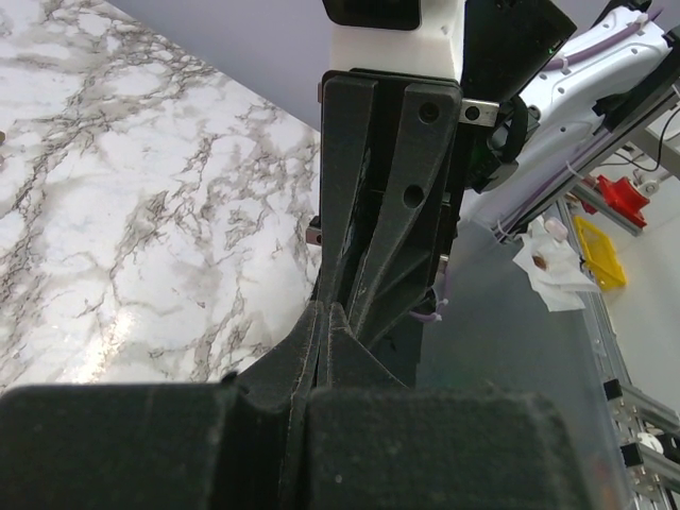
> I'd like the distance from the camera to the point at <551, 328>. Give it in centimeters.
73.7 centimetres
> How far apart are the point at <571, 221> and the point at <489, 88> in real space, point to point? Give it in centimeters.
102.6 centimetres
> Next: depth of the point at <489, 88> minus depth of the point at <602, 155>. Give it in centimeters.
-48.1 centimetres
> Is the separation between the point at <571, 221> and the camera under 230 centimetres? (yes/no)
yes
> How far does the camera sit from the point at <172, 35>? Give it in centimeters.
68.3 centimetres
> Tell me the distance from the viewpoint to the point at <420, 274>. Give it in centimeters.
20.5 centimetres
